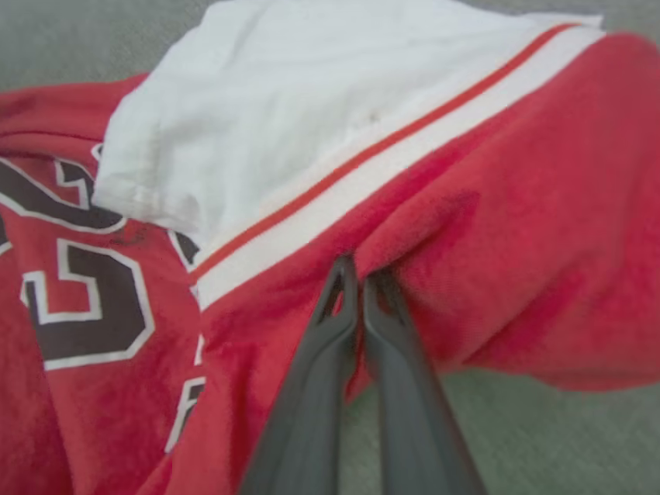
- distance from camera to the spot at (15, 195)? (in m) Roughly is fine. Digits only.
= 0.15
- Compare the spot at (24, 259) with the spot at (539, 396): which one is closer to the camera?
= spot at (539, 396)
- The spot at (192, 0) and the spot at (625, 463): which is further from the camera?
= spot at (192, 0)
- What's the camera depth reading for the spot at (647, 428)? (in m) Roughly is fine. Digits only.
= 0.10
- Say the depth of the spot at (33, 160). (in m) Roughly is fine. Digits only.
= 0.16
- Please give distance of the spot at (625, 463) from the spot at (24, 259). (in m) Roughly is fine. Digits only.
= 0.20
